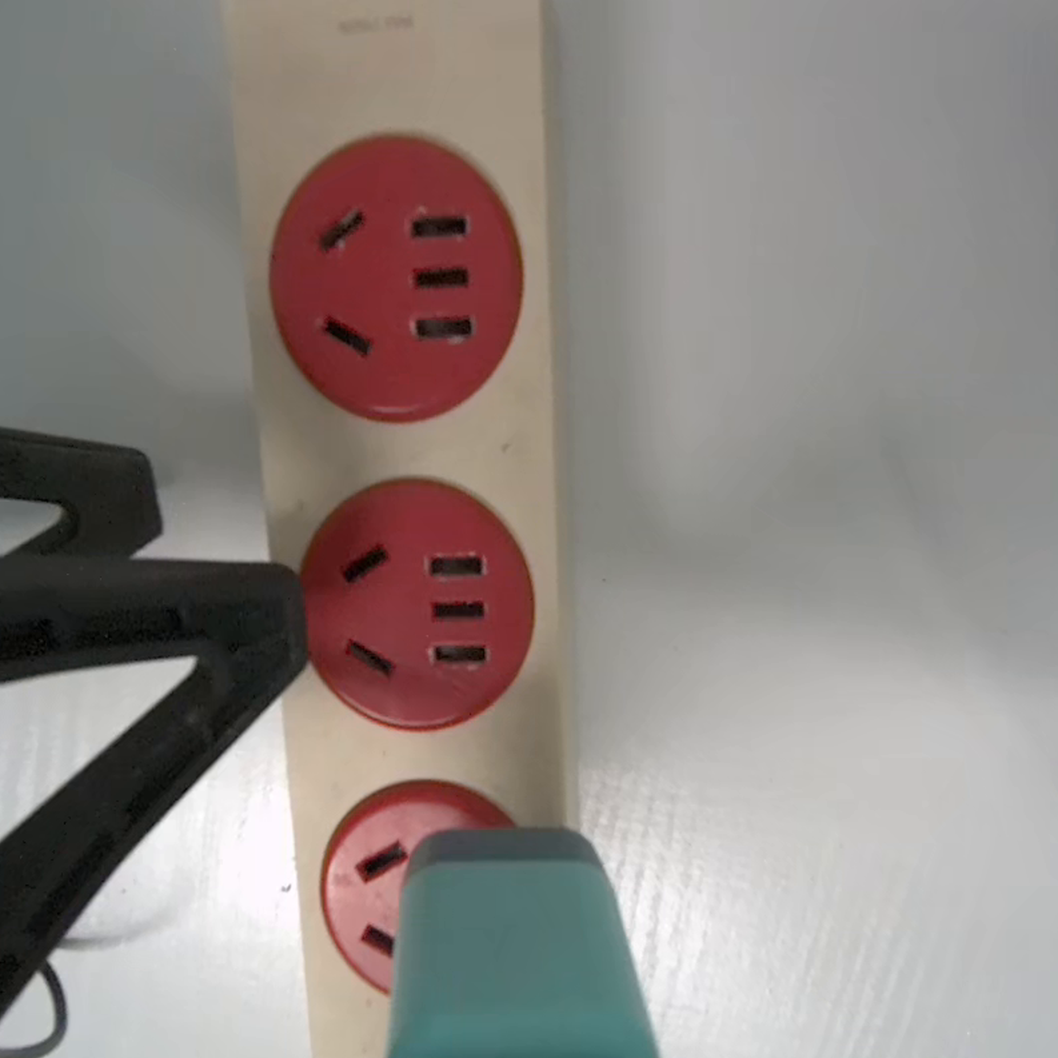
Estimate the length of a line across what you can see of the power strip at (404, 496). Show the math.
Physical size ≈ 4.6 cm
Endpoints: (266, 508), (561, 484)
Size in pixels = √((561 − 266)² + (508 − 484)²) = 296 px
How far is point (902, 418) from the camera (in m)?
0.15
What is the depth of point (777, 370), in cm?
15.4
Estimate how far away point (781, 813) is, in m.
0.17
